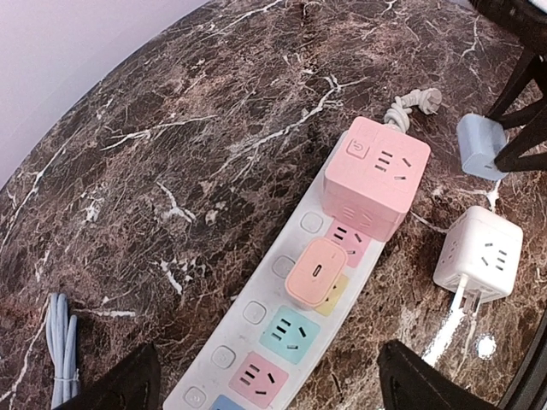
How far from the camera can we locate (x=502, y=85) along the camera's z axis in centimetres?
29.7

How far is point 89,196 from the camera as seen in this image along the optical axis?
1.060ft

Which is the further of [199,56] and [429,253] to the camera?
[199,56]

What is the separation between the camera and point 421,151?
17.7cm

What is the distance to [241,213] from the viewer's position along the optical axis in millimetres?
279

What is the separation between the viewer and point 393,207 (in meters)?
0.165

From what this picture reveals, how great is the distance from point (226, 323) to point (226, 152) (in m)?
0.180

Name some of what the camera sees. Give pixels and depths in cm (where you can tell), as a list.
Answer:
- small peach plug [314,272]: 17.2 cm
- pale blue cable [61,342]
- grey-blue plug [481,145]: 17.5 cm
- pink cube adapter [376,175]: 17.5 cm
- white cube adapter [479,256]: 17.0 cm

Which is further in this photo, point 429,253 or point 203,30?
point 203,30

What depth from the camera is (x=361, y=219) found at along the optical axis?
20.0 cm

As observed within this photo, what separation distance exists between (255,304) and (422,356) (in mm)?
147

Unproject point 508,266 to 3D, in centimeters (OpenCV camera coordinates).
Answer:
(17.8, 4.4, 16.2)

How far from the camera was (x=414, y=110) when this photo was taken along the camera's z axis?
29.9cm

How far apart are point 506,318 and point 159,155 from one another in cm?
40.5

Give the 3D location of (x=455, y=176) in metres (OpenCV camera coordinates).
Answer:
(0.195, -0.030, 0.257)

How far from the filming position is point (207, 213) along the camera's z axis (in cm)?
28.5

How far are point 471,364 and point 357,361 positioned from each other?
4.14 inches

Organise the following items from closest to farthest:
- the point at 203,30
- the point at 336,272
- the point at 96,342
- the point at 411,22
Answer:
the point at 336,272, the point at 96,342, the point at 411,22, the point at 203,30
